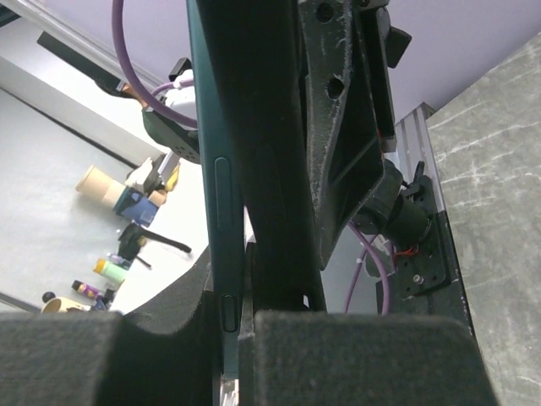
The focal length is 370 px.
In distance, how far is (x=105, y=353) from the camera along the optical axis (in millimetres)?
31

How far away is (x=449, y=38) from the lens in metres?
0.62

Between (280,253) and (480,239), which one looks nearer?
(280,253)

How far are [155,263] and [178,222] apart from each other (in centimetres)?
40.6

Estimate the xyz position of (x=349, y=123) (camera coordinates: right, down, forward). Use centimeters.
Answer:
(3.9, -4.0, 18.6)

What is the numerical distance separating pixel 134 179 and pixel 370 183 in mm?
3086

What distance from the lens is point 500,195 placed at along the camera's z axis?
46.5cm

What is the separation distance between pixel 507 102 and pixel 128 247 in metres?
2.54

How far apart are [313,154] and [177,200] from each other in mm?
2956

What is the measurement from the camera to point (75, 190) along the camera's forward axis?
9.447 feet

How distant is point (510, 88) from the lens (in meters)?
0.55

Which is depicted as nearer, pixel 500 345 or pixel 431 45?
pixel 500 345

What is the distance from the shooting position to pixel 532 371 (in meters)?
0.34

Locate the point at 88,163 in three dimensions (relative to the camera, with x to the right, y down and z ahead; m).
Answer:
(-1.576, -0.340, 3.074)

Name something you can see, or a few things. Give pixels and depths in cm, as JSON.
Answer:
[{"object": "phone", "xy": [223, 228], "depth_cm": 8.3}]

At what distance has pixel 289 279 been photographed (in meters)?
0.08

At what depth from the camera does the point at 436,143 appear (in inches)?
24.64
